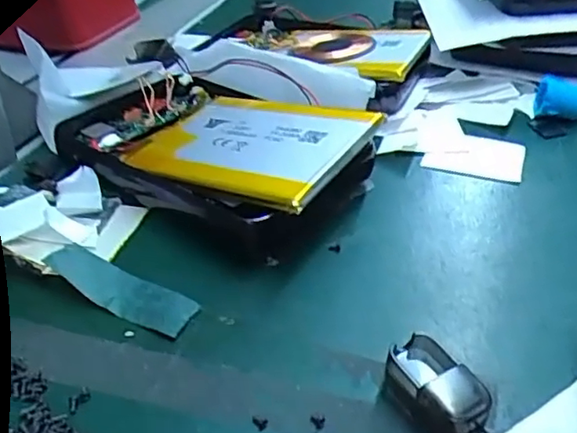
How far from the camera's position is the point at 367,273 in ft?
0.624

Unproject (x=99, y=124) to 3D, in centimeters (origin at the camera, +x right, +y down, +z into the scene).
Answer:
(-7.5, -3.6, 24.0)

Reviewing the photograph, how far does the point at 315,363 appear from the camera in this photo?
0.525 ft

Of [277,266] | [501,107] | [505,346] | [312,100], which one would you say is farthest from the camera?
[501,107]

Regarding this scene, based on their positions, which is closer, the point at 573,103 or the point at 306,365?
the point at 306,365

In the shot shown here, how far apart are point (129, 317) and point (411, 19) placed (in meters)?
0.274

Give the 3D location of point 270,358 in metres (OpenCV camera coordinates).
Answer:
(-0.005, 0.038, 0.161)

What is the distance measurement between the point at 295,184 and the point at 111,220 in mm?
67

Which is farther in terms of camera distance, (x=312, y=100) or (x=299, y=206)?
(x=312, y=100)

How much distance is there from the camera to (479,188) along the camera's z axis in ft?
0.741

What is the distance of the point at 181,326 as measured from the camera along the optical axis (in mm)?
167

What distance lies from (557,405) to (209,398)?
0.084 metres

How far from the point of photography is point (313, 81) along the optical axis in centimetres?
25.1

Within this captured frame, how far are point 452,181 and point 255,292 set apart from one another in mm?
95

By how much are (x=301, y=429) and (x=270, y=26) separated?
25.1cm

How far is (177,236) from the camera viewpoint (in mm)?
199

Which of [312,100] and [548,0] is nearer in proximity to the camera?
[312,100]

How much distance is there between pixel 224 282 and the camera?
18.2 cm

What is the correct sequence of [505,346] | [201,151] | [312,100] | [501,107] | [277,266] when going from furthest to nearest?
[501,107] > [312,100] > [201,151] > [277,266] > [505,346]

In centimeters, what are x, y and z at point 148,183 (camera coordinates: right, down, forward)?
(-4.8, -1.1, 20.8)

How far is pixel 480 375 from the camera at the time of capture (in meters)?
0.157

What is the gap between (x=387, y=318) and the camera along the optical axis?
0.174m
